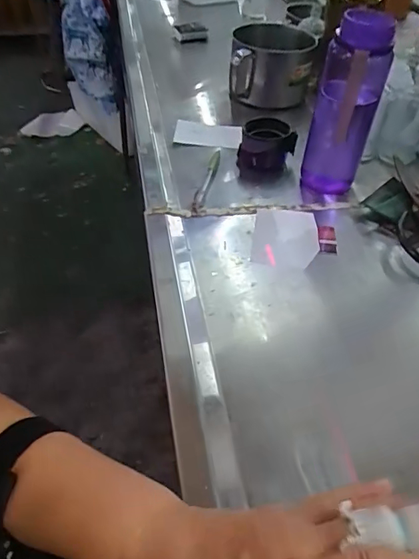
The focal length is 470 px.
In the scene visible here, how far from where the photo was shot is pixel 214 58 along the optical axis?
96.5 cm

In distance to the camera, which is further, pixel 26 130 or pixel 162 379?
pixel 26 130

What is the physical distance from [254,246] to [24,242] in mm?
1376

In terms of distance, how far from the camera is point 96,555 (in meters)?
0.249

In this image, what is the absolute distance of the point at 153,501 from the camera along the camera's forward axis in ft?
0.859

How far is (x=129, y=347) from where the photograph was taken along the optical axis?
109.1 centimetres

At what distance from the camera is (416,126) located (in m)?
0.666

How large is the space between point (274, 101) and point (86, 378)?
2.348ft

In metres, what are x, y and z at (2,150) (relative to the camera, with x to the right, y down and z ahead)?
(-0.726, -0.449, 1.709)

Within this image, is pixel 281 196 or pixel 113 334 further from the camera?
pixel 113 334

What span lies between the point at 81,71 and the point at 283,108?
566mm

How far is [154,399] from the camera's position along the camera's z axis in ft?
3.409

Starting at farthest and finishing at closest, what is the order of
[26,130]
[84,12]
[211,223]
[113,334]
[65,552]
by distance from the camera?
[26,130] > [113,334] > [84,12] > [211,223] > [65,552]

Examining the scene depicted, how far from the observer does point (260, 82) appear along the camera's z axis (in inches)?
28.69

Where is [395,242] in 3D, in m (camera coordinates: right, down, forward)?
(0.225, -0.045, 0.569)

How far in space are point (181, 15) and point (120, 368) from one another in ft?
2.662

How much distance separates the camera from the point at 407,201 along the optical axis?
0.564 metres

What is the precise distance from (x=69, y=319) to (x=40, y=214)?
2.271 ft

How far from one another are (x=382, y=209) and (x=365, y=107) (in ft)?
0.390

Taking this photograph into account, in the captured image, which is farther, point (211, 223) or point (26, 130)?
point (26, 130)

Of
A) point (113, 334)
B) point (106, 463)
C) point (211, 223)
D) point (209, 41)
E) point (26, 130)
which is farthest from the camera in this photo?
point (26, 130)

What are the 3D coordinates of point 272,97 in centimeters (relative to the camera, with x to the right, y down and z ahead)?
(9.6, -27.8, 73.7)

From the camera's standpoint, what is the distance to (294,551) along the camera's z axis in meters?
0.218
